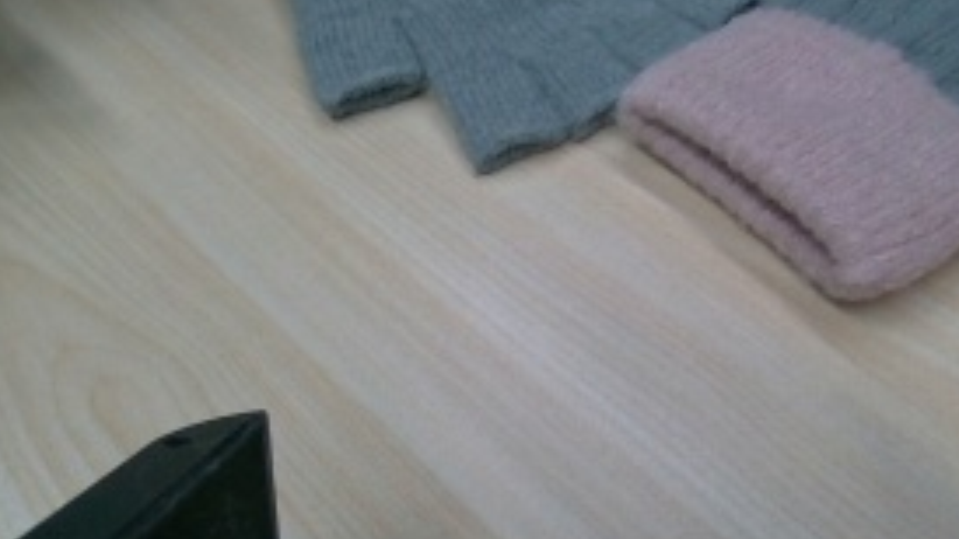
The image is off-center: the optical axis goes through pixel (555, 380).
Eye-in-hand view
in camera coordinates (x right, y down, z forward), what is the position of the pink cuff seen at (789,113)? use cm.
(5.1, -5.8, 16.4)

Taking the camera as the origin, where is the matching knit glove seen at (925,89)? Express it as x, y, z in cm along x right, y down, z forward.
(8.3, -6.6, 17.0)

